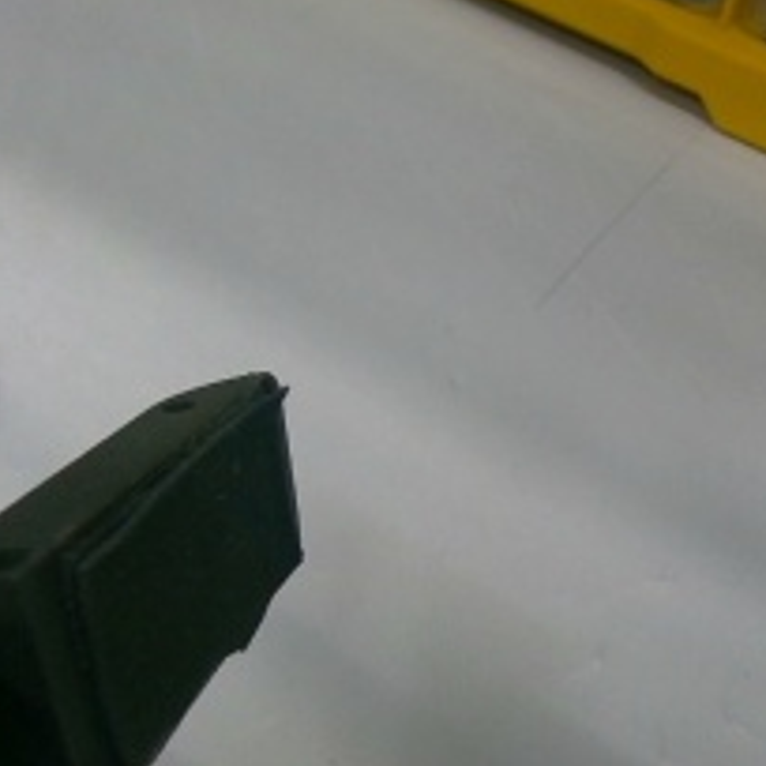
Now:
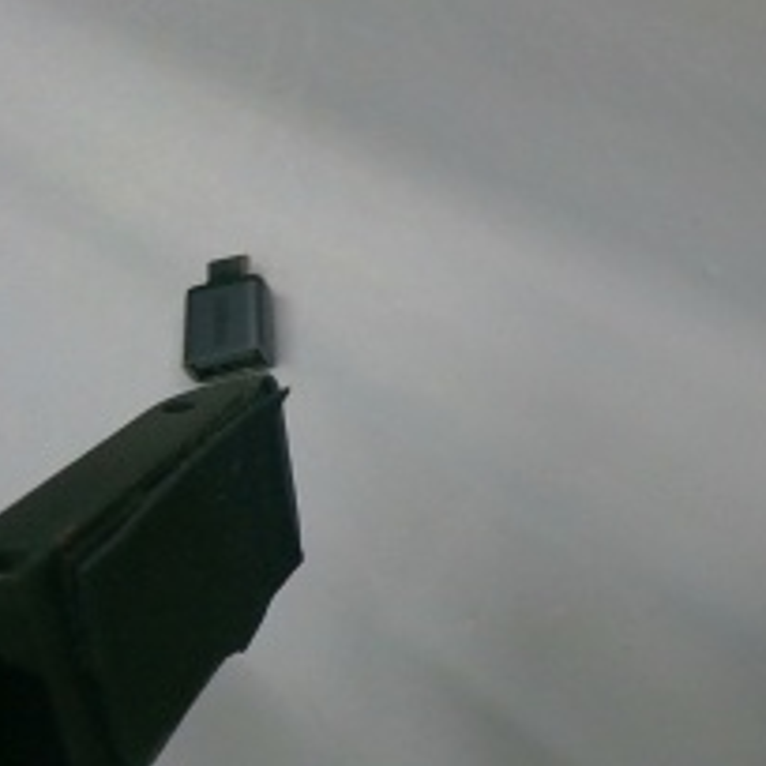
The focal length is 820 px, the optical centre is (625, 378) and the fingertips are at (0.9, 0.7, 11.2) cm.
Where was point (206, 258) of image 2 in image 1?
out of view
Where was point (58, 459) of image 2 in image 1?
out of view
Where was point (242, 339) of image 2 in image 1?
out of view
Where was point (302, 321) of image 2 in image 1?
[4, 401]
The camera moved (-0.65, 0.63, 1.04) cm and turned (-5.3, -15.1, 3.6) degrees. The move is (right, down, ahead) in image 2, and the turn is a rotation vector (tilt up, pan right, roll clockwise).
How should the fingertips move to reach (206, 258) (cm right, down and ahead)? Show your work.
Match in image 1: out of view, so can't triangulate
Estimated depth ≈ 16.5 cm
Right of the camera = (x - centre x) · depth / focal length = (206 - 625) · 16.5 / 820 = -8.4 cm
Down from the camera = (y - centre y) · depth / focal length = (258 - 378) · 16.5 / 820 = -2.4 cm
From the fingertips = (right, down, depth) - fingertips = (-8.4, -2.4, 16.5) - (0.9, 0.7, 11.2) = (-9.3, -3.1, 5.3) cm
Is that point where the fingertips would close? no
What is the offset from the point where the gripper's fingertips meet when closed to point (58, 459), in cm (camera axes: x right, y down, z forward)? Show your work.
Match in image 1: out of view, so can't triangulate
Estimated depth ≈ 13.8 cm
Right of the camera ≈ -9.7 cm
Down from the camera ≈ 1.4 cm
From the fingertips = (right, down, depth) - fingertips = (-9.7, 1.4, 13.8) - (0.9, 0.7, 11.2) = (-10.6, 0.7, 2.6) cm
Is that point where the fingertips would close? no
